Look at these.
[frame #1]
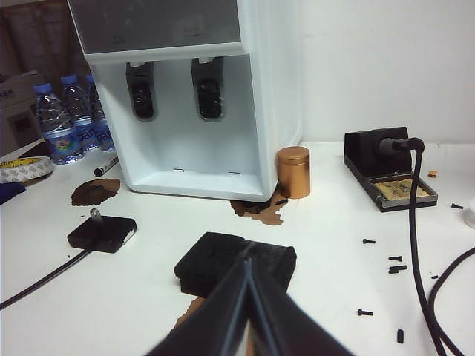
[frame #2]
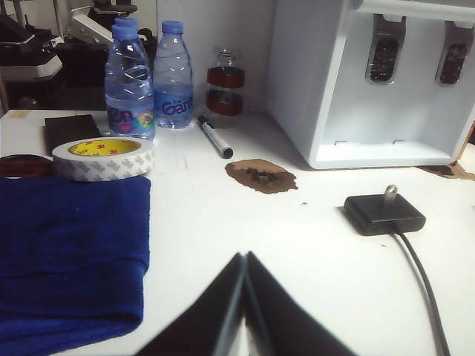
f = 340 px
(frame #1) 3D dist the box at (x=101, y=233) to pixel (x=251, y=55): 28.7 cm.
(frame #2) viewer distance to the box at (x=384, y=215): 36.4 cm.
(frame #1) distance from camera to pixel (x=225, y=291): 7.7 cm.
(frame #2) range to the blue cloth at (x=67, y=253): 29.3 cm.
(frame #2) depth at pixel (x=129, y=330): 25.1 cm.
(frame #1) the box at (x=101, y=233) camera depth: 43.1 cm.
